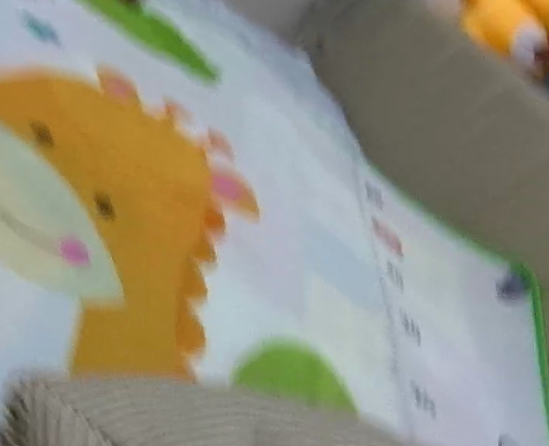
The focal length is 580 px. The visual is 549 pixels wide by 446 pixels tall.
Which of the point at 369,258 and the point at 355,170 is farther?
the point at 355,170

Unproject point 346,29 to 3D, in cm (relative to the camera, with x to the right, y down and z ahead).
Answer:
(20.1, -51.8, 149.4)

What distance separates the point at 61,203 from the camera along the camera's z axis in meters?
0.305

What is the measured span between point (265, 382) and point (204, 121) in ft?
0.974

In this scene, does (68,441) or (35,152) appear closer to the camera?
(68,441)

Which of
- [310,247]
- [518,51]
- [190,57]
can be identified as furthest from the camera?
[518,51]

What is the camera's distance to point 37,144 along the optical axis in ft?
1.074

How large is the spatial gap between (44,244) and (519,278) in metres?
0.672

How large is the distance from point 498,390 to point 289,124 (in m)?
0.419

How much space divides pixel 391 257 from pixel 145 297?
17.27 inches

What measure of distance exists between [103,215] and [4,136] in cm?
7.6

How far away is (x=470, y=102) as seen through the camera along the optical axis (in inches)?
40.92

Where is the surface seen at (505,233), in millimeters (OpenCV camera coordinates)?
(353, 5, 844)

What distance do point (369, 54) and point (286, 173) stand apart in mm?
859

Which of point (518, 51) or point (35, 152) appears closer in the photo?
point (35, 152)

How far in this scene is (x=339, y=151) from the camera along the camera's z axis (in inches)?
34.02

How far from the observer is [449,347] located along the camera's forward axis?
625mm

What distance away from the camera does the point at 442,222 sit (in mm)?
923

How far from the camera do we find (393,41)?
51.96 inches

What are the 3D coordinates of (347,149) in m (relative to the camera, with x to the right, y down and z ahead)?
(0.118, -0.118, 0.931)

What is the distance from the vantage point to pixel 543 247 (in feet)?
2.564

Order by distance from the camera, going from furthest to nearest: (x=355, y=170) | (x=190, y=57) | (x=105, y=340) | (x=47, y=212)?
(x=355, y=170), (x=190, y=57), (x=47, y=212), (x=105, y=340)

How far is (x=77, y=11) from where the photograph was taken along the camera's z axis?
21.71 inches
